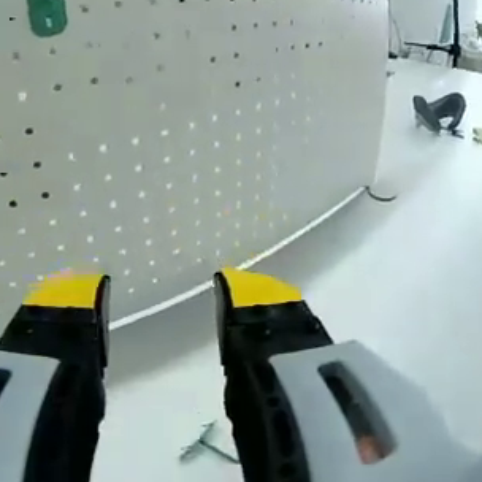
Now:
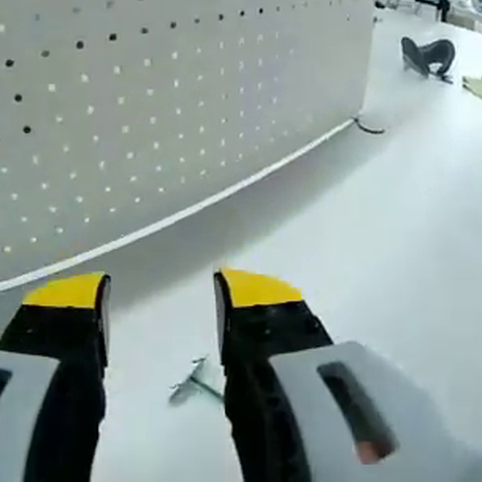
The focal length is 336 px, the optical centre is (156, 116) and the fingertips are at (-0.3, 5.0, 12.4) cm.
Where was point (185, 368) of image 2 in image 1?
[194, 432]
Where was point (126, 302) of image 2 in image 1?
[133, 372]
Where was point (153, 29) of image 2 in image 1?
[169, 112]
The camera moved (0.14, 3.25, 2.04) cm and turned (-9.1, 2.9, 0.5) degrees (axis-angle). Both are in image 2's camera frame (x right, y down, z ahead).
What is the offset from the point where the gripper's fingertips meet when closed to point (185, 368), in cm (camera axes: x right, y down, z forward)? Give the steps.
In image 1: (194, 432)
Lens distortion: too large to triangulate
Estimated depth ~ 19.7 cm
Right of the camera ~ 2.2 cm
Down from the camera ~ 18.7 cm
Offset = (right, down, depth) - fingertips = (2.2, 18.7, 19.7) - (-0.3, 5.0, 12.4) = (2.5, 13.7, 7.3) cm
Is that point where the fingertips would close? no
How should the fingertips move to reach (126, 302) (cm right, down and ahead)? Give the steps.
In image 1: (133, 372)
Lens distortion: too large to triangulate
Estimated depth ~ 25.9 cm
Right of the camera ~ -2.6 cm
Down from the camera ~ 16.1 cm
Offset = (right, down, depth) - fingertips = (-2.6, 16.1, 25.9) - (-0.3, 5.0, 12.4) = (-2.3, 11.1, 13.5) cm
Is that point where the fingertips would close? no
